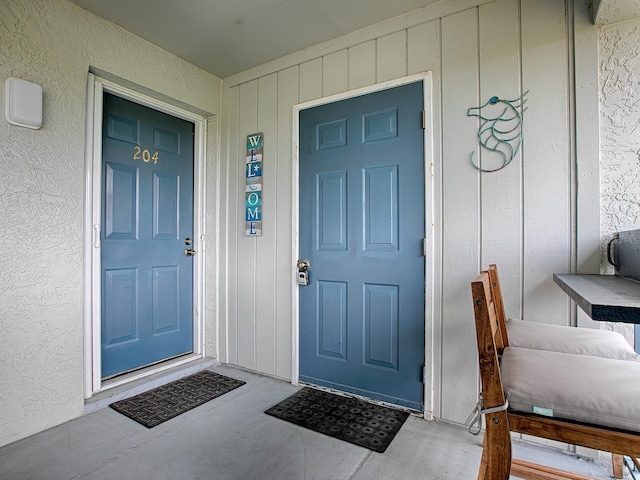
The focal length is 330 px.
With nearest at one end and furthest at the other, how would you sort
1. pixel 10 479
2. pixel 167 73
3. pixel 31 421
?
pixel 10 479, pixel 31 421, pixel 167 73

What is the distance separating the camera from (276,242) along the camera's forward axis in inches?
103

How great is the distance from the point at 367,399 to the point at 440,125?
5.87ft

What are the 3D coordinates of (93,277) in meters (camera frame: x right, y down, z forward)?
(-1.48, 0.25, 2.19)

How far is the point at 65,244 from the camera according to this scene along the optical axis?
78.3 inches

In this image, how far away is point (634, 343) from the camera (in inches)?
62.4

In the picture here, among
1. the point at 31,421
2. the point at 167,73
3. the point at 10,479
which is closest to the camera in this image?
the point at 10,479

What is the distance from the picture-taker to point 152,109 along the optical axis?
8.59 ft

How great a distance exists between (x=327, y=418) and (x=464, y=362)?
2.84 feet

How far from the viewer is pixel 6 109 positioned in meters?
1.76

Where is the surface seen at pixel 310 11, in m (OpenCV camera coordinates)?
(-0.06, -1.42, 2.08)

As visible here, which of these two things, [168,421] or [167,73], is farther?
[167,73]

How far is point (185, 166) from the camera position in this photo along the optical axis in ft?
9.32

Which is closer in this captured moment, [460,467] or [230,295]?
[460,467]

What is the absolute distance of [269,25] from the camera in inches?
87.4

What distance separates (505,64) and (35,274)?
2857 millimetres

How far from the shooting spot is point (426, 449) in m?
1.70

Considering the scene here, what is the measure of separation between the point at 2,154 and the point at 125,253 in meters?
0.91

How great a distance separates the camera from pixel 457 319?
194 centimetres

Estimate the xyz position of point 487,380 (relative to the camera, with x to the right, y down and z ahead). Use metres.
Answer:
(0.47, 0.40, 0.94)

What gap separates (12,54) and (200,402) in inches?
89.1

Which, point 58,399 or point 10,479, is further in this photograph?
point 58,399

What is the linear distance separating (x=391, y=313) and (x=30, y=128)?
2346 millimetres
